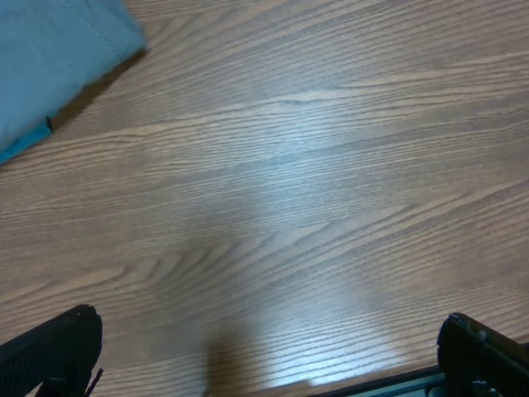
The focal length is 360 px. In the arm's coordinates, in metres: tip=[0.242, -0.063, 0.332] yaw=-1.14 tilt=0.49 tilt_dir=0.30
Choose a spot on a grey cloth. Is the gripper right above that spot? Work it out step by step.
Grey cloth: pixel (12, 53)
Spot straight below the gripper: (251, 234)
Gap right in the image ≈ -0.239 m
Gap up in the image ≈ 0.182 m
Image right, in the arm's axes = (cos(yaw), sin(yaw)) = (cos(-1.14), sin(-1.14)) = (0.418, -0.909)
Image up, in the arm's axes = (-sin(yaw), cos(yaw)) = (0.909, 0.418)
Move = gap right × image right + gap up × image up = -0.239 × (0.418, -0.909) + 0.182 × (0.909, 0.418) = (0.066, 0.293) m
Goal = tip + move = (0.242, -0.063) + (0.066, 0.293) = (0.308, 0.230) m
Length of the move = √(0.066² + 0.293²) = 0.300 m
Lined up (within 0.02 m)? 0.300 ≥ 0.02, so no
